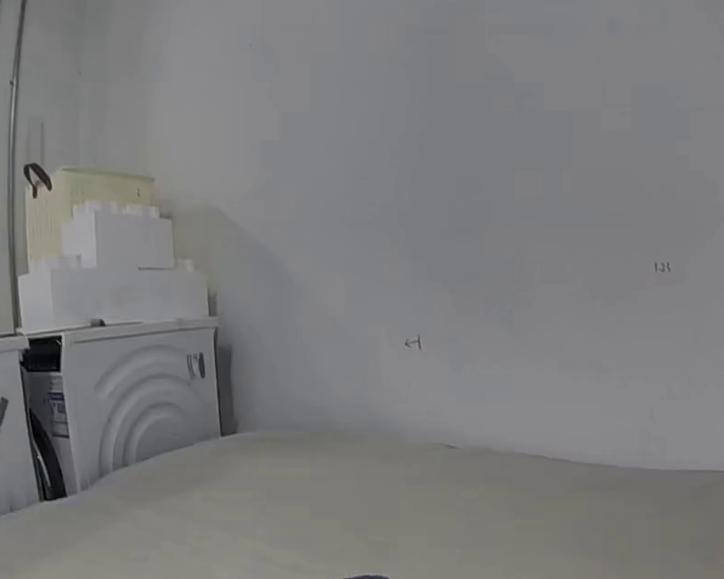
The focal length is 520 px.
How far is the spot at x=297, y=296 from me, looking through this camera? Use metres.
1.56 m.

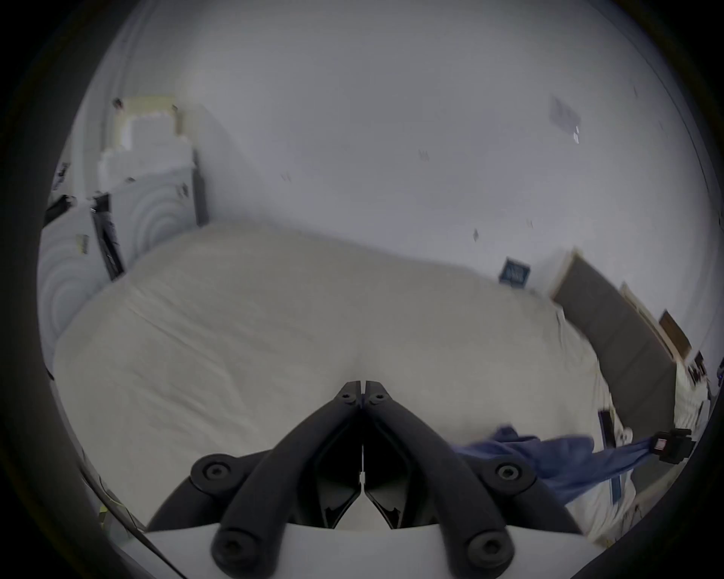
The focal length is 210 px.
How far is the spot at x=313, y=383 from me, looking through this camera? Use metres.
0.40 m.

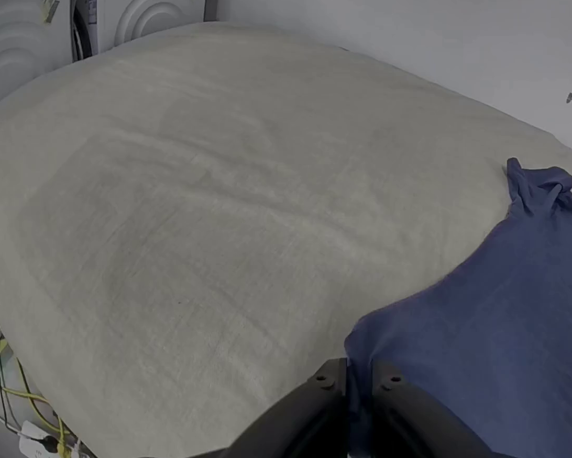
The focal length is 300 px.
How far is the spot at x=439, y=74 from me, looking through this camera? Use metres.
0.91 m.

